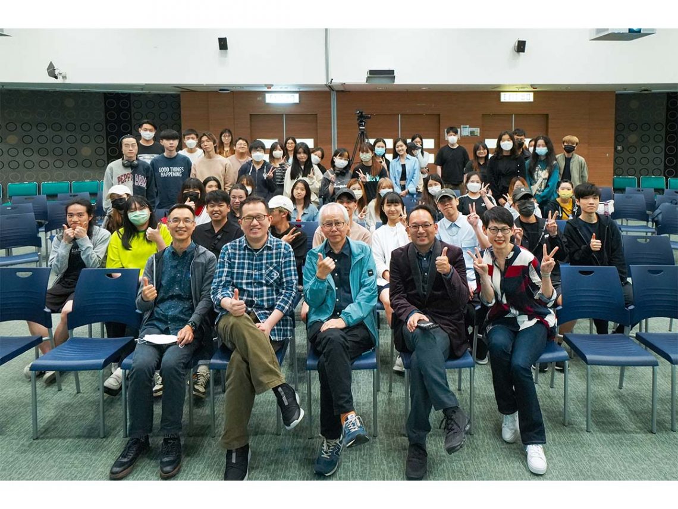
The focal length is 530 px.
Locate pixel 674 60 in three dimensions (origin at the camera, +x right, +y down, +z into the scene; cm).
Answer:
(655, -379, 1045)

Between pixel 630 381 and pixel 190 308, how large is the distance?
10.4ft

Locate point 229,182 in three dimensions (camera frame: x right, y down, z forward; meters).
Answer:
(-1.38, -0.91, 6.74)

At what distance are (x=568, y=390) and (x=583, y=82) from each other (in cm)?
889

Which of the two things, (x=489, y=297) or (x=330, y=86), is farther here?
(x=330, y=86)

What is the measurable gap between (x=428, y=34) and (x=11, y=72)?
7.87 m

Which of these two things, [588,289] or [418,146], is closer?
[588,289]

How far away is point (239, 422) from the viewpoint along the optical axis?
2805mm

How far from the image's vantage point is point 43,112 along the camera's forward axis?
12023 millimetres

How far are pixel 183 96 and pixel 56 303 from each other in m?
8.79

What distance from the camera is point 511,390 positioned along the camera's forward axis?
10.1 feet

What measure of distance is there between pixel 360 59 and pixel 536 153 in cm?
480

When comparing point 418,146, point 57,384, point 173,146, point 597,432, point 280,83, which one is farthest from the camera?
point 280,83

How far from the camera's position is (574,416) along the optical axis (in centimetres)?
341

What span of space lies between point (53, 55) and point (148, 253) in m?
8.26

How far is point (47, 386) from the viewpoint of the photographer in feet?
12.7

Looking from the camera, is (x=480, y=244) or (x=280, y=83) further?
(x=280, y=83)

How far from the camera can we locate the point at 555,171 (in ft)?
21.4

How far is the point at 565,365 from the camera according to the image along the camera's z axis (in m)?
3.23

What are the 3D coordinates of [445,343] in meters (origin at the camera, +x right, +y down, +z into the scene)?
(0.60, 0.51, 3.03)

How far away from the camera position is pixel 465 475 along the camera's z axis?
9.16 feet

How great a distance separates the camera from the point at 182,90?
11.5 meters

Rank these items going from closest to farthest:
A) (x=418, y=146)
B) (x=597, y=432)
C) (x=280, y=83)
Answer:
(x=597, y=432), (x=418, y=146), (x=280, y=83)
